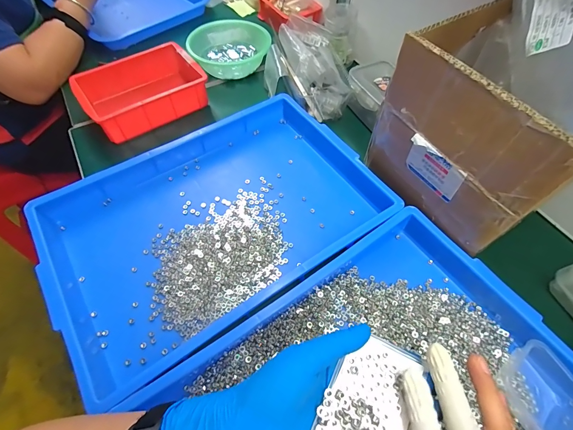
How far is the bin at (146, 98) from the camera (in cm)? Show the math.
Opposite edges: (85, 113), (201, 67)
Physical span ≈ 22.3 cm
Apparent span = √((201 - 85)² + (113 - 67)²) = 125 px
Focal length ≈ 310 px
Depth = focal length × physical span / apparent span = 310 × 22.3 / 125 = 55.3 cm
